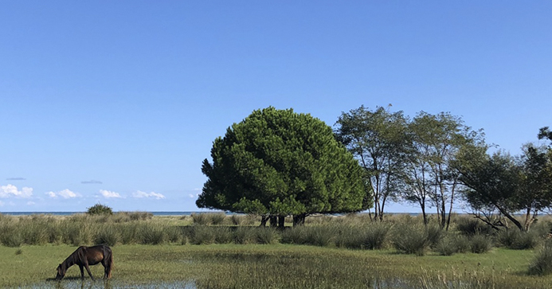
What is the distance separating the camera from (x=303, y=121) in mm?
41619

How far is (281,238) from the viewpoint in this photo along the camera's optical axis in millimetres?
30246

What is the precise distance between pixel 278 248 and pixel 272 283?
39.6ft

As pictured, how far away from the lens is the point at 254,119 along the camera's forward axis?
135 ft

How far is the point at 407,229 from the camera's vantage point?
1041 inches

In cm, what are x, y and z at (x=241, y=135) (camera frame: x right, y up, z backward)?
(-271, 64, -3999)

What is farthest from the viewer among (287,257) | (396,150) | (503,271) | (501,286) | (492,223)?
(396,150)

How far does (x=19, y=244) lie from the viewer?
2401 cm

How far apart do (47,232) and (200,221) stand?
2359cm

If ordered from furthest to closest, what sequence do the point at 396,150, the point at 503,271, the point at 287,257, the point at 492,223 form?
the point at 396,150, the point at 492,223, the point at 287,257, the point at 503,271

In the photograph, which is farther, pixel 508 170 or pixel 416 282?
pixel 508 170

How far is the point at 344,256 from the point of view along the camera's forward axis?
74.2 feet

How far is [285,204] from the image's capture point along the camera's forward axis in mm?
38492

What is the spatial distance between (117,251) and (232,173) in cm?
1722

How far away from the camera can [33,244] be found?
81.0 ft

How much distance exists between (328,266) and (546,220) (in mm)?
42244

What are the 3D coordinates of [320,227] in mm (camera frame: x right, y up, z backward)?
(2674, -5026, -30621)

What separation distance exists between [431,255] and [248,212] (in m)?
18.3

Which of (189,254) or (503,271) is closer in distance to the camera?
(503,271)

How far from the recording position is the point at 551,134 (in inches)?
1504

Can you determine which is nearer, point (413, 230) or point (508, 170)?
point (413, 230)

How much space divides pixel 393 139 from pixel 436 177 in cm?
518

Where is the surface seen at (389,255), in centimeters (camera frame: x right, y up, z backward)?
(506, -502, -2278)
